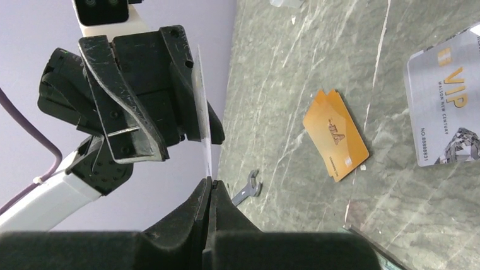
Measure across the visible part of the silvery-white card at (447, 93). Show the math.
Real span ≈ 8.5 cm
Edge pixels: (442, 43), (456, 161)
Span in pixels = √((456 − 442)² + (161 − 43)²) = 119 px
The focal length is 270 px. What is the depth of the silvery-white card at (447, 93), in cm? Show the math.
Distance = focal length × real span ÷ span in pixels = 270 × 8.5 ÷ 119 = 19.3 cm
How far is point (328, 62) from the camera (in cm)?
32.4
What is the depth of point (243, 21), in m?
0.628
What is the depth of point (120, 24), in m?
0.237
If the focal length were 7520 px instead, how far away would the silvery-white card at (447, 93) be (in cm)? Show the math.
Distance = focal length × real span ÷ span in pixels = 7520 × 8.5 ÷ 119 = 537.1 cm
